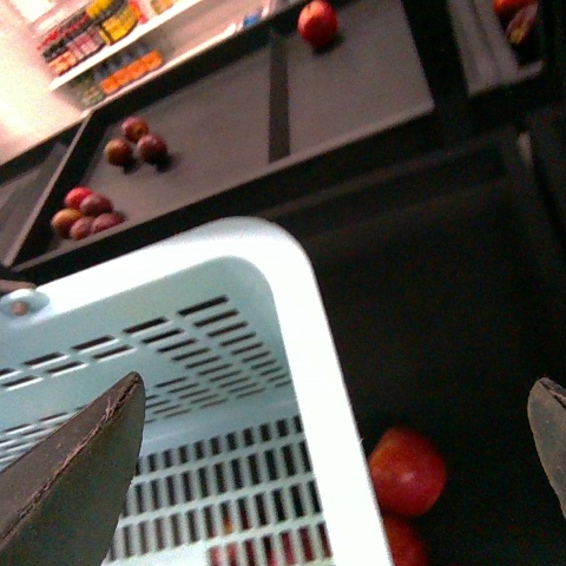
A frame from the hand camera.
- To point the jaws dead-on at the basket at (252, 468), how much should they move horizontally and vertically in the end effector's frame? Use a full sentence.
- To line the gripper up with the basket at (252, 468) in its own frame, it should move 4.5 centimeters to the left and 24.2 centimeters down.
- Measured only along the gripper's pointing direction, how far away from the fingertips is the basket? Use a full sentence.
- Depth-wise, along the approach, the basket lies in front of the fingers by 17.6 centimeters.
